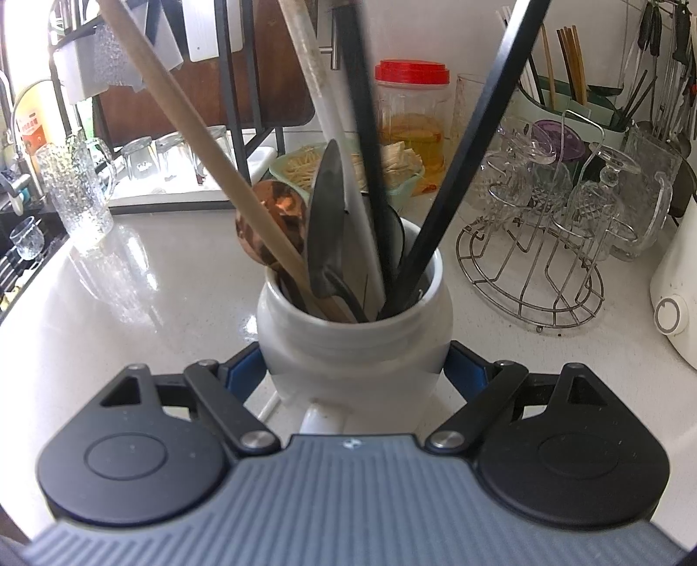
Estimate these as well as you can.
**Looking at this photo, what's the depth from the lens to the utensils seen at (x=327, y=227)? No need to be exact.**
9 cm

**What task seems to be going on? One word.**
Grasping

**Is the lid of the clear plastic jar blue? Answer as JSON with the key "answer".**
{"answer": "no"}

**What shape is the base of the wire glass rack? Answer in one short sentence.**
The base of the wire rack is round.

